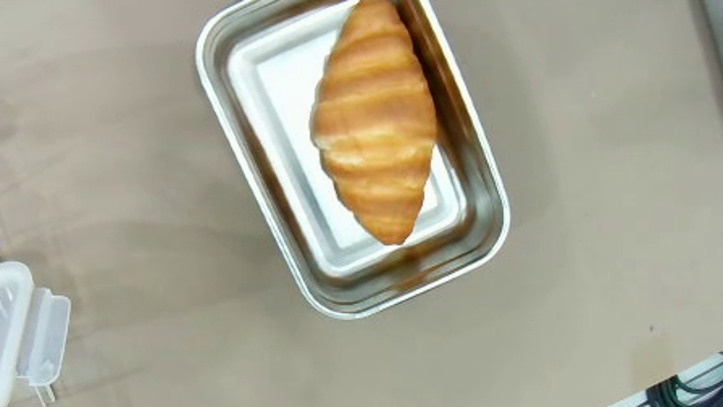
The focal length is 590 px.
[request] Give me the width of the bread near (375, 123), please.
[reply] Around 2.7 in.
